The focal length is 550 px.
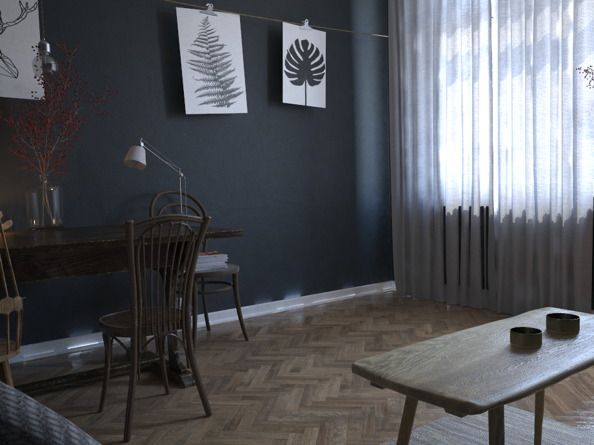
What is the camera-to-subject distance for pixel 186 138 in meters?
3.66

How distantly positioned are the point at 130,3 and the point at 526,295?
3.12 m

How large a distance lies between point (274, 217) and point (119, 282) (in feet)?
4.02

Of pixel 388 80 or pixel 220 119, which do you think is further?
pixel 388 80

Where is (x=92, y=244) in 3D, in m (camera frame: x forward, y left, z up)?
(2.07, 0.76, -0.08)

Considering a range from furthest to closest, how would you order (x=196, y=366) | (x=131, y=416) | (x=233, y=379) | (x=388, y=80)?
(x=388, y=80) → (x=233, y=379) → (x=196, y=366) → (x=131, y=416)

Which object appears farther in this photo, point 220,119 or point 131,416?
point 220,119

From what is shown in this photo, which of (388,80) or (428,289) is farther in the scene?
(388,80)

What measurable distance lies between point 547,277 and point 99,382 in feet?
9.01

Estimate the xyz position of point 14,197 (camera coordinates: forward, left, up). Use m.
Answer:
(3.04, 1.54, 0.14)

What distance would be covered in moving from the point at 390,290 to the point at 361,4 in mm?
2413

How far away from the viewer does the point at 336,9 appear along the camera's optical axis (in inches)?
174

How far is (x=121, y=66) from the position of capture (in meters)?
3.39

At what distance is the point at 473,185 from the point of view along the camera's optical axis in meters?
3.92

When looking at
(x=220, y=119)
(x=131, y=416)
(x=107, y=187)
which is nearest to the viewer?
(x=131, y=416)

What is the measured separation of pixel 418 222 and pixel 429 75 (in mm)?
1138

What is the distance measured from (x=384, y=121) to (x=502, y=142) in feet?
4.20

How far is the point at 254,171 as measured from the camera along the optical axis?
398cm

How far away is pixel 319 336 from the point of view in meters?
3.37

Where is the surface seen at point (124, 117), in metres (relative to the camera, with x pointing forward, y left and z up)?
(3.40, 1.05, 0.64)

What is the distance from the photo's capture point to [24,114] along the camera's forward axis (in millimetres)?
3065

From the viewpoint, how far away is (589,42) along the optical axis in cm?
328

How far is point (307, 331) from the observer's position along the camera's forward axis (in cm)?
350
